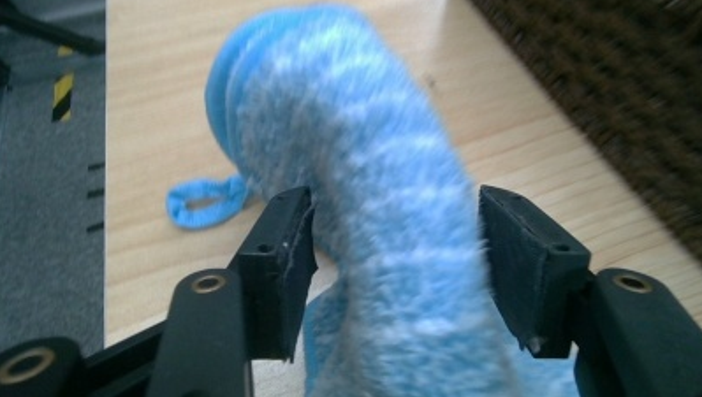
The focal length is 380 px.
Prompt: Determine whether point (176,60) is located at a distance greater than 10 cm from the camera. True or false?
Response: True

Prompt: Determine whether point (74,108) is located at a distance greater than 200 cm from the camera. True or false?
Response: False

Prompt: Determine whether point (593,311) is located at a distance greater than 9 cm from the camera. True or false?
Response: False

Prompt: Determine whether point (683,183) is located at a distance greater than 11 cm from the camera. True or false?
Response: True

Prompt: Determine whether point (199,269) is located at a distance greater than 21 cm from the camera. True or false?
Response: False

